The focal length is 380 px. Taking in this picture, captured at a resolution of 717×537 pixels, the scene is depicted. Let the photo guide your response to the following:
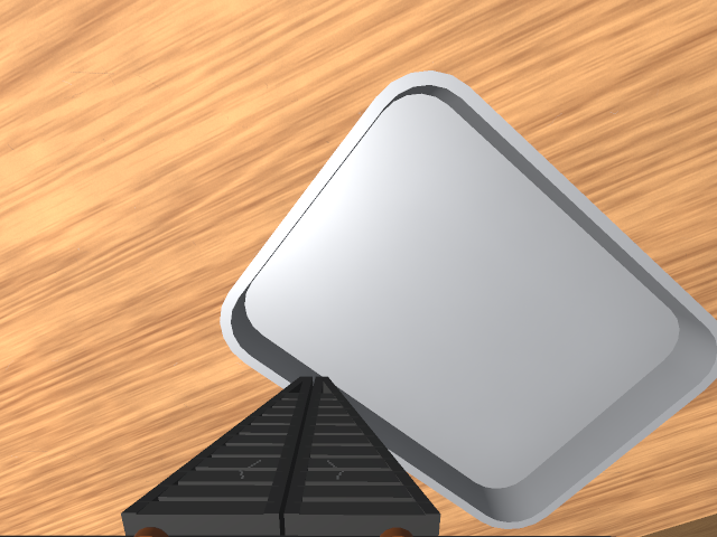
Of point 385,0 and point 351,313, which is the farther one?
point 351,313

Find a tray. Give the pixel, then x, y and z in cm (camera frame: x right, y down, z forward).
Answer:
(471, 307), at (6.9, 2.4, 23.1)

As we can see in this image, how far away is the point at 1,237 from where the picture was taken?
22.3cm

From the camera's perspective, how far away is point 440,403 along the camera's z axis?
9.86 inches

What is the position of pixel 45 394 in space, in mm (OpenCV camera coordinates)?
(-210, 84, 254)

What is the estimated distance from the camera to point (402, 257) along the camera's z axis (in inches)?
8.73

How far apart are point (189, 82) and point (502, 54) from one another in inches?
6.39

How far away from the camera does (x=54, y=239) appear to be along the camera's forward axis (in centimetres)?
22.3

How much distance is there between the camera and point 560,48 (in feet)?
0.632

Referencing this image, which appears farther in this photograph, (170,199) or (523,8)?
(170,199)

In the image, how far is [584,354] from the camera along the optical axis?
23.9cm

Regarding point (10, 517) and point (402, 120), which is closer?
point (402, 120)

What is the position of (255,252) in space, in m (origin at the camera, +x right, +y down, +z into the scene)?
(-0.061, -0.010, 0.224)

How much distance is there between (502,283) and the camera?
0.742 feet

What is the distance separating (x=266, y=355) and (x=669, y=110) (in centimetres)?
25.8

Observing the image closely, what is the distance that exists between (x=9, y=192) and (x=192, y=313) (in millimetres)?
120

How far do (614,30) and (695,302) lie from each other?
0.147m

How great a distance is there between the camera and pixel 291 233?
218mm
